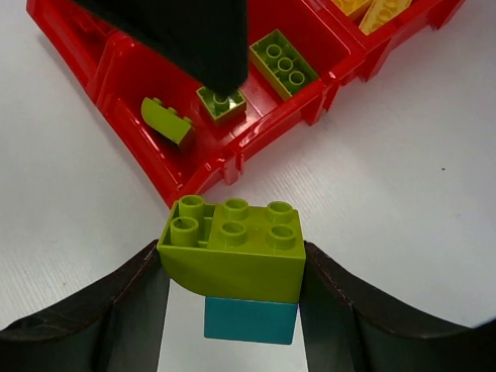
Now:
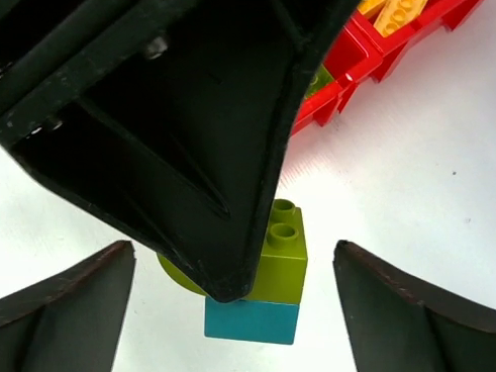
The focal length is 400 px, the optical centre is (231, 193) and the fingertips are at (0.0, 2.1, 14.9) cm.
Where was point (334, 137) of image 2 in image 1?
[323, 137]
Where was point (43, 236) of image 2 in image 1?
[38, 238]
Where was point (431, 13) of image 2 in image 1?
[413, 10]
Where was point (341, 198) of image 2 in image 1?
[331, 196]
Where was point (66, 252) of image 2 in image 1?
[59, 254]
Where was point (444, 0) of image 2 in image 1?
out of view
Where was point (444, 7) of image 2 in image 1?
[427, 4]
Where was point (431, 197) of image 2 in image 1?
[421, 193]
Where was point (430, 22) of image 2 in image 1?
[413, 19]
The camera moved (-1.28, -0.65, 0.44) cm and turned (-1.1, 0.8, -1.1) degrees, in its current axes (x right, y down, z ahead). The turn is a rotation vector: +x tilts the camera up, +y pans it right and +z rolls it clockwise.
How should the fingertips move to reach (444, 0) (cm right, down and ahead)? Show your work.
Same point in image 1: out of view, so can't triangulate
Estimated depth: about 28.9 cm
Right of the camera: about 15.6 cm
Down from the camera: about -14.2 cm
From the fingertips = (right, down, depth) - fingertips = (15.6, -14.2, 28.9) - (0.0, 2.1, 14.9) = (15.6, -16.3, 14.0) cm
Between the fingers? no
